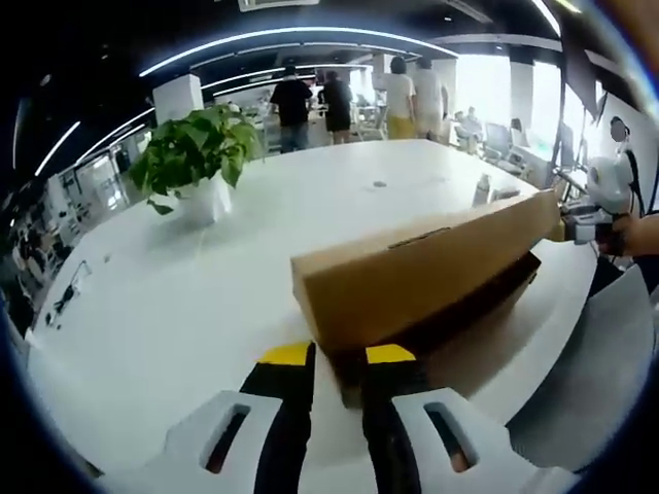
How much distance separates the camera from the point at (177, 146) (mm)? 321 millimetres, roughly.
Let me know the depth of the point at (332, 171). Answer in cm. I'd say 72.3 centimetres.
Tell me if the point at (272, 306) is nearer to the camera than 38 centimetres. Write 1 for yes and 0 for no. 1
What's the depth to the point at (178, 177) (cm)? It's 35.7 centimetres away.
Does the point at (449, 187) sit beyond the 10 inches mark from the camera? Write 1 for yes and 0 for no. 1
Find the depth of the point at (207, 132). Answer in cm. 33.3 centimetres, roughly.
